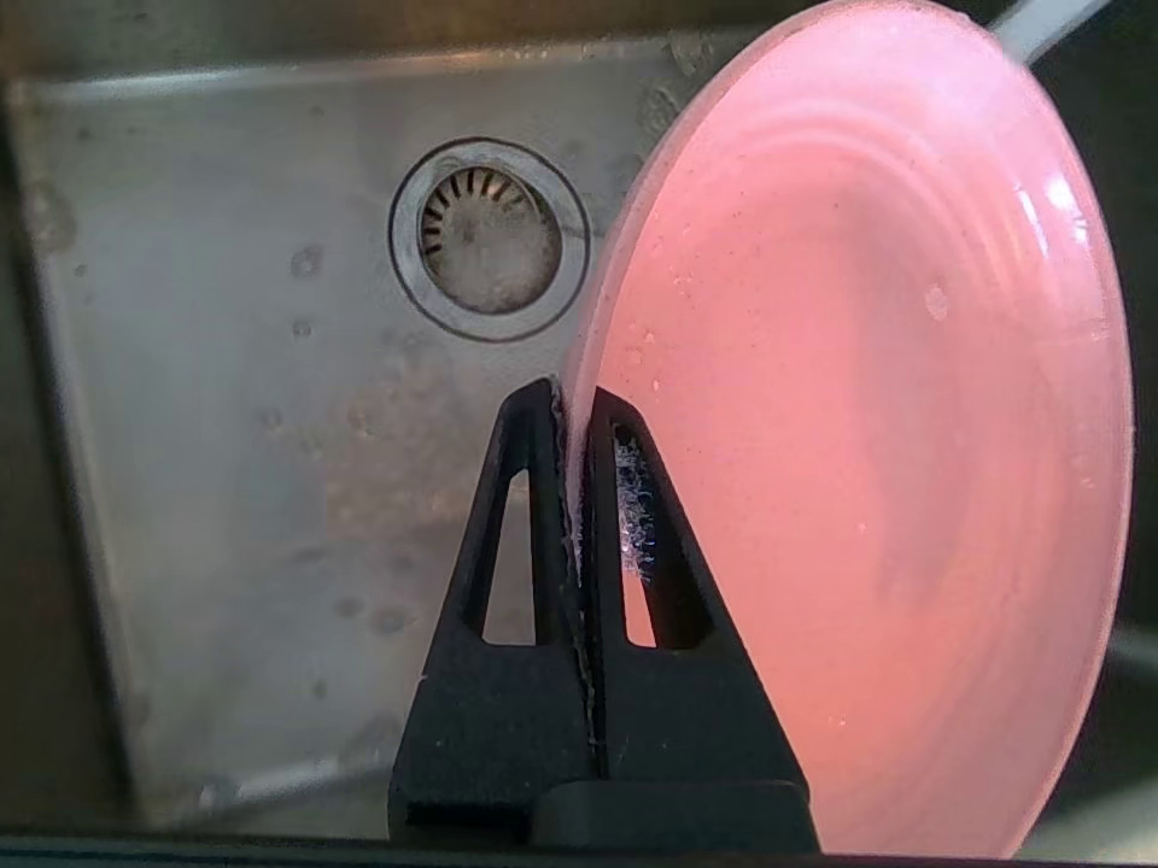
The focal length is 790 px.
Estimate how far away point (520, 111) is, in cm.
43.0
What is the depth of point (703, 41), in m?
0.449
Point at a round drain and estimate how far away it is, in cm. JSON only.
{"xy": [489, 221], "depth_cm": 42.8}
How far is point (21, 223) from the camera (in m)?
0.353
